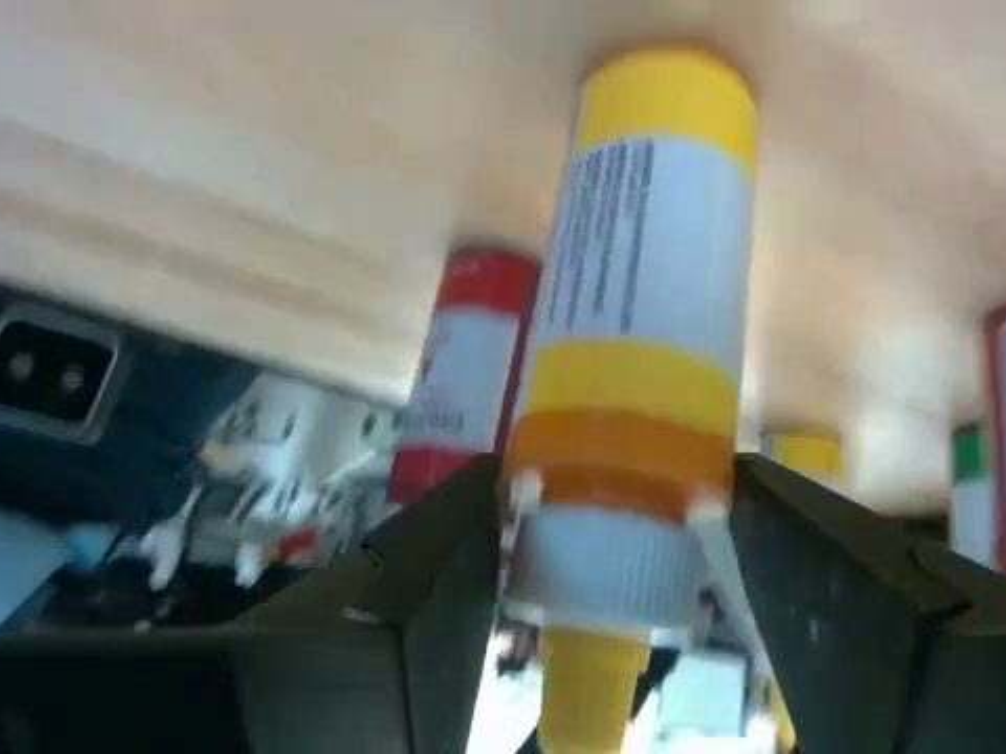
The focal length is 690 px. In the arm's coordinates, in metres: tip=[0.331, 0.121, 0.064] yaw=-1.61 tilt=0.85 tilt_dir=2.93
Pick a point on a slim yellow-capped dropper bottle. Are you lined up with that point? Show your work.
Slim yellow-capped dropper bottle: at (638, 334)
Spot straight below the gripper: (686, 132)
Gap right in the image ≈ -0.004 m
Gap up in the image ≈ 0.019 m (measured parallel to the ground, though from here the point appears below the landing spot)
Image right, in the arm's axes = (cos(yaw), sin(yaw)) = (cos(-1.61), sin(-1.61)) = (-0.039, -0.999)
Image up, in the arm's axes = (-sin(yaw), cos(yaw)) = (0.999, -0.039)
Move = gap right * image right + gap up * image up = -0.004 * (-0.039, -0.999) + 0.019 * (0.999, -0.039) = (0.019, 0.003) m
Goal = tip + move = (0.331, 0.121) + (0.019, 0.003) = (0.350, 0.124) m
Length of the move = sqrt(0.019^2 + 0.003^2) = 0.019 m
Lined up (within 0.02 m)? 0.019 < 0.02, so yes
